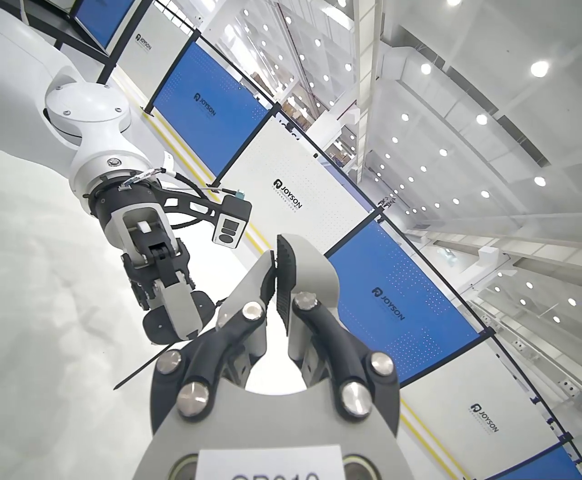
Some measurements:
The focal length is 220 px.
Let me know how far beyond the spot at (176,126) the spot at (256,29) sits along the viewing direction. 12.8 feet behind.
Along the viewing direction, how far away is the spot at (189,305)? The spot at (189,305) sits about 0.6 feet away.
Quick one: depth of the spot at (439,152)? 15.9 feet or so.
